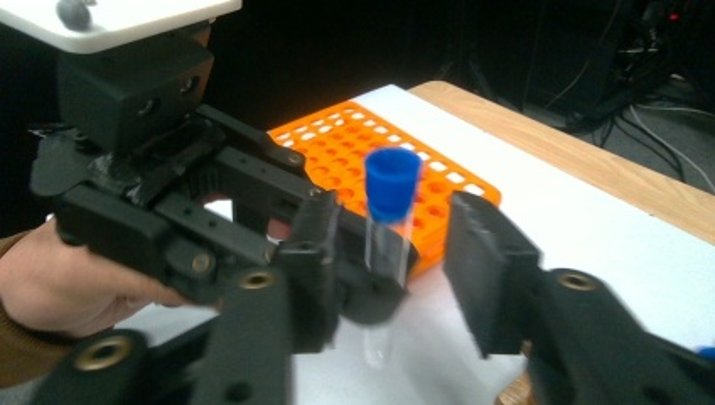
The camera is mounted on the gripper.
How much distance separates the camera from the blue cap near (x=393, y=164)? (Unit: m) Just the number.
0.105
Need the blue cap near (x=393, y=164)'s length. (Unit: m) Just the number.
0.021
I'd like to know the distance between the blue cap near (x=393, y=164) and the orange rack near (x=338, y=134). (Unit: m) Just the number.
0.311
